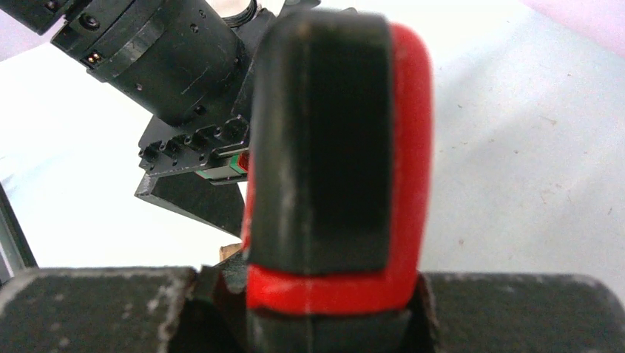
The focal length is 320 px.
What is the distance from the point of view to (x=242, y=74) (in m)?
0.143

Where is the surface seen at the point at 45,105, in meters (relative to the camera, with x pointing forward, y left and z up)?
(0.387, 0.326, 0.086)

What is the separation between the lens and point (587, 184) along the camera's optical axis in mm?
339

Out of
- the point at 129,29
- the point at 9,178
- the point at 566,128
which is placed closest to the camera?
the point at 129,29

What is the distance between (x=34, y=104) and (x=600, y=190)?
65.9 cm

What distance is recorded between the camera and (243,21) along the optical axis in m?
0.169

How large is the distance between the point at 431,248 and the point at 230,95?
0.247m

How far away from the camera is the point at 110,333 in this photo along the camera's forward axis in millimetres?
33

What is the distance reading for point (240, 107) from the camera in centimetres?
13.4

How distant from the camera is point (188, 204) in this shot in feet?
0.661

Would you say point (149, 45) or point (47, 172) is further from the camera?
point (47, 172)

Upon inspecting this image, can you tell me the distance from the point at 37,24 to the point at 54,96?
0.362m

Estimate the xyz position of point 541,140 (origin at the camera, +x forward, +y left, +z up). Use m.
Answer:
(0.366, -0.267, 0.042)

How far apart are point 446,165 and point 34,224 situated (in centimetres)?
43.1

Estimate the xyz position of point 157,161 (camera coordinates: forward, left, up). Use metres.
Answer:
(0.160, 0.078, 0.008)

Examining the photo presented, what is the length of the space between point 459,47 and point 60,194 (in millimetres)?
520

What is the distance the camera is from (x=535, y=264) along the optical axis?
298 mm

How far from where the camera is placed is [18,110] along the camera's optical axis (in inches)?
15.09

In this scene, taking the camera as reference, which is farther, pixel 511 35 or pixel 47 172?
pixel 511 35

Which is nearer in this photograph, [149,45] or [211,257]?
[149,45]

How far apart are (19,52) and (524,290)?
0.604 meters

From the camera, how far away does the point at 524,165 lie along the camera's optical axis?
35.0 cm

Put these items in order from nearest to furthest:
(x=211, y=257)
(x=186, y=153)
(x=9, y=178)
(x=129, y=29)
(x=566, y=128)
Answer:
(x=129, y=29) → (x=186, y=153) → (x=211, y=257) → (x=9, y=178) → (x=566, y=128)
